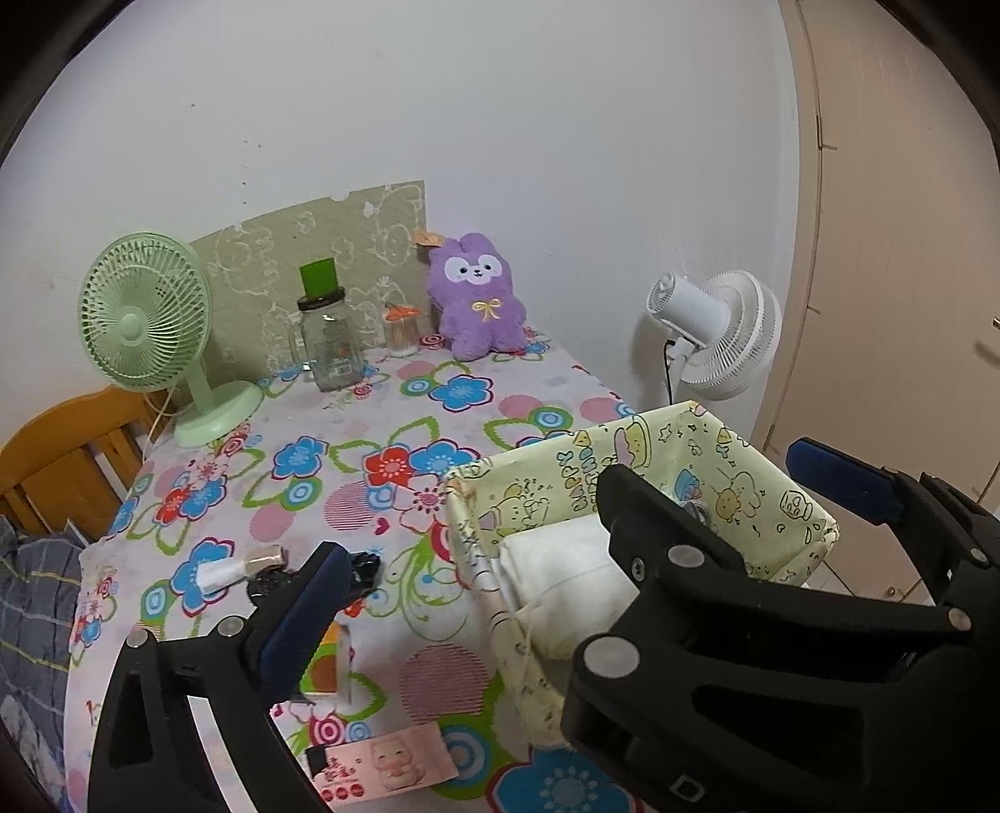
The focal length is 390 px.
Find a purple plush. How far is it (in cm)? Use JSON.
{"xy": [470, 286], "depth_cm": 54.4}
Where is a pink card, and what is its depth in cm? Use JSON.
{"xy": [404, 760], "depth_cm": 15.3}
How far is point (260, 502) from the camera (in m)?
0.340
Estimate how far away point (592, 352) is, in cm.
82.7
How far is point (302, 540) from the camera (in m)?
0.302
